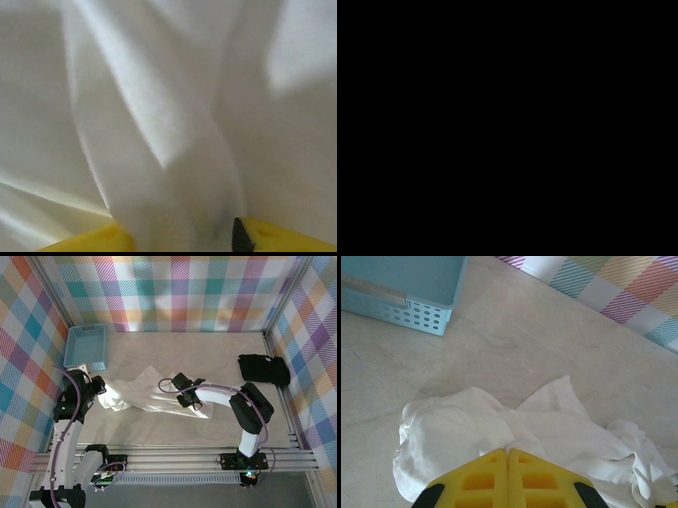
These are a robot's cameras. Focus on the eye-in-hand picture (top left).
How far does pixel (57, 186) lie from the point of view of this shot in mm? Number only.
98
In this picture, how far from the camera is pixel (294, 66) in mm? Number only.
87
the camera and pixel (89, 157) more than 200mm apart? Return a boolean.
false
